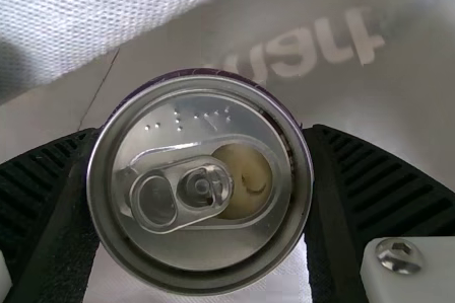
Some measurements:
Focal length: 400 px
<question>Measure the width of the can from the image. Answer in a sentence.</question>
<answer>Width-wise, the can comes in at 0.054 meters.</answer>
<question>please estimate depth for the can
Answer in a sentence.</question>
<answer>The depth of the can is 0.097 meters.</answer>
